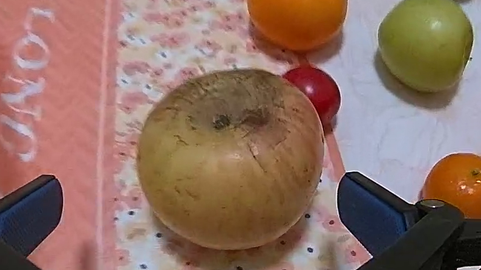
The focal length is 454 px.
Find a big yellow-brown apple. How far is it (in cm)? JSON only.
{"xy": [231, 157], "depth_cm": 14.7}
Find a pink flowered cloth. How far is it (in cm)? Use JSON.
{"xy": [45, 55], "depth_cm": 25.4}
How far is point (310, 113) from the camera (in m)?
0.164
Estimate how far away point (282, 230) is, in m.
0.160
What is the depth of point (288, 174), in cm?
14.9
